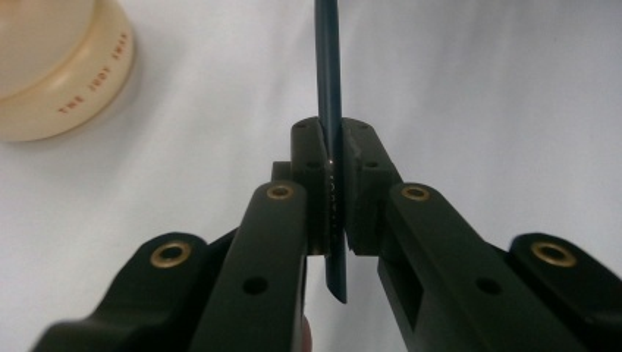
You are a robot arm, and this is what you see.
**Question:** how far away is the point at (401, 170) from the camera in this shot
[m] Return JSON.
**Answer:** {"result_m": 0.154}

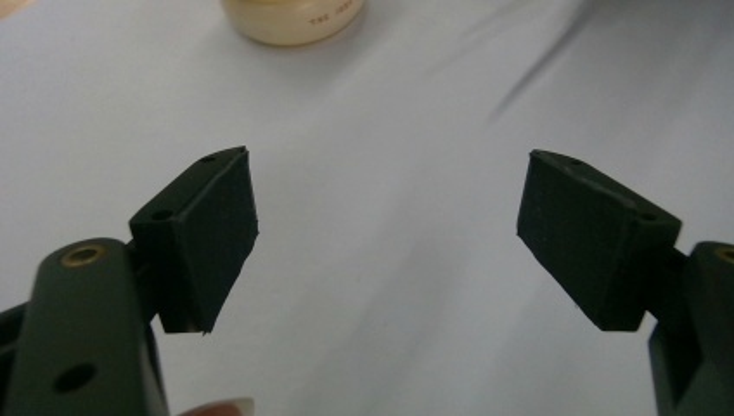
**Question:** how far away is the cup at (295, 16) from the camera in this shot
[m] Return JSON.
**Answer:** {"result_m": 0.226}

